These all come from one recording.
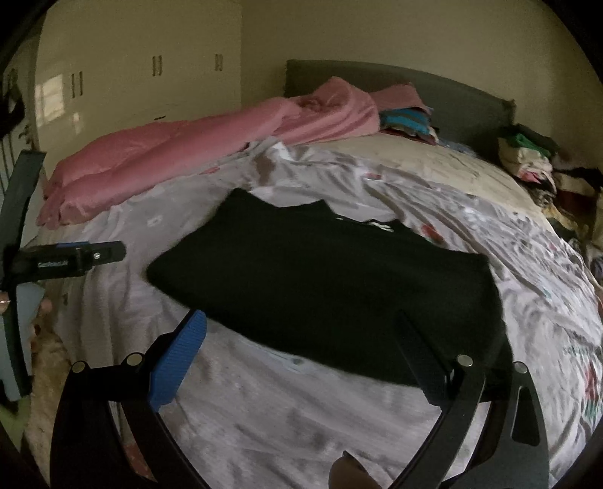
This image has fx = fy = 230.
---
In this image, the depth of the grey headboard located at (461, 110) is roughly 128.3 centimetres.
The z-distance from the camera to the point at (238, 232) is 31.5 centimetres.
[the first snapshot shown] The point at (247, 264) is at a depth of 26.5 centimetres.
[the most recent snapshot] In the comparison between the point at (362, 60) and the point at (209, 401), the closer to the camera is the point at (209, 401).
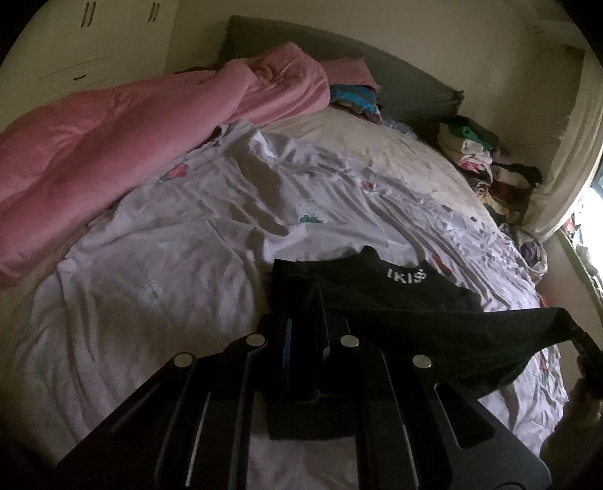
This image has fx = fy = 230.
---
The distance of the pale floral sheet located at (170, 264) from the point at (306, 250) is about 19.1 centimetres.
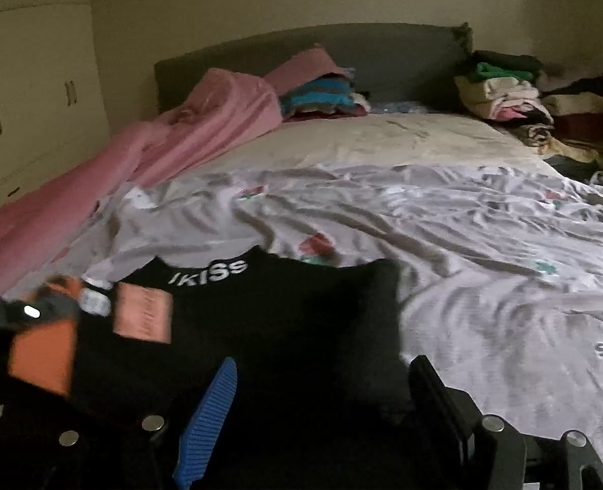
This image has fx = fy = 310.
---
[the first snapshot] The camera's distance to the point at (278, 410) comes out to 14.6 centimetres.
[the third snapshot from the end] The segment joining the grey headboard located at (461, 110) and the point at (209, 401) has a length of 218.4 centimetres.
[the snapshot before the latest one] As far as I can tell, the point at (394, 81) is 147.6 centimetres from the camera.
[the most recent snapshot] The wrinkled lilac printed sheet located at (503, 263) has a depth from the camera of 30.2 centimetres.
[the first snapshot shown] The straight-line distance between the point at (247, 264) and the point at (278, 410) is 16.5 centimetres.
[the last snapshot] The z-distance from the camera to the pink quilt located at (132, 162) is 82.2 centimetres.
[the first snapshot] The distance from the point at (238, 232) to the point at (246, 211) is 5.3 centimetres.
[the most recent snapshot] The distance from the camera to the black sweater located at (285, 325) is 25.9 centimetres.
